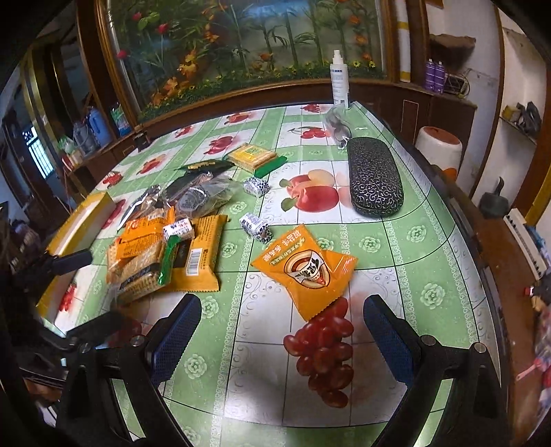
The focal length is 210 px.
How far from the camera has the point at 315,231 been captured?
0.723ft

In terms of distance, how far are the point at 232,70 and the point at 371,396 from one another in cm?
148.4

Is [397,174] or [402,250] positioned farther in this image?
[397,174]

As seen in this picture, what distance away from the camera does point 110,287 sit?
21.2 centimetres

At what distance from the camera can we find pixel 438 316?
0.415 feet

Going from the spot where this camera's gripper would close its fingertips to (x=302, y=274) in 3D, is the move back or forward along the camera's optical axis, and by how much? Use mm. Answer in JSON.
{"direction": "forward", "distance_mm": 41}

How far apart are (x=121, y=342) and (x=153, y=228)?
0.141m

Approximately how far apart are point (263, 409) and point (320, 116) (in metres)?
0.559

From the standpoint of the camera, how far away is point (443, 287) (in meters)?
0.134

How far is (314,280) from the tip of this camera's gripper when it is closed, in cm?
4.4

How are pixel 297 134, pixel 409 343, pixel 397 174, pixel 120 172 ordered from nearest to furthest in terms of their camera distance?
pixel 409 343, pixel 397 174, pixel 297 134, pixel 120 172

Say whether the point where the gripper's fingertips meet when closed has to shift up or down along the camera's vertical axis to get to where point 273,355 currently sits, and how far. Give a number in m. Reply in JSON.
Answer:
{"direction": "down", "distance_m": 0.055}

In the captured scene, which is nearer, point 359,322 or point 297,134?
point 359,322

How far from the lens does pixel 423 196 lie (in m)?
0.187

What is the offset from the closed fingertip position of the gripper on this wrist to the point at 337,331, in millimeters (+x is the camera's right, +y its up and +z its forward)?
(43, -38, 22)

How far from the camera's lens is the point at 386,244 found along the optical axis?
19.3cm

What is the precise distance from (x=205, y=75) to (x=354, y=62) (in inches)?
36.18

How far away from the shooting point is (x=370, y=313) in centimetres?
10.0

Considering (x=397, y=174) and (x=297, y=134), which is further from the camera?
(x=297, y=134)

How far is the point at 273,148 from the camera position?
14.41 inches

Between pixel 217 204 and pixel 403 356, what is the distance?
9.91 inches

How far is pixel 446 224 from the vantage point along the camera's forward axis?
146 mm

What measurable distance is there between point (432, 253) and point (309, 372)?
0.479ft

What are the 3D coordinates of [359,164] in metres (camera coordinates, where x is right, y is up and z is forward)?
(0.091, 0.084, 0.224)

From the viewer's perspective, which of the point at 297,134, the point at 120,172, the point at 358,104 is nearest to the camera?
the point at 297,134

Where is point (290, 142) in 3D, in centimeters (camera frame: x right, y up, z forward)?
(1.7, 17.7, 36.9)

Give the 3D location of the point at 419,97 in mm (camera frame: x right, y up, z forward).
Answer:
(815, 822, 842)
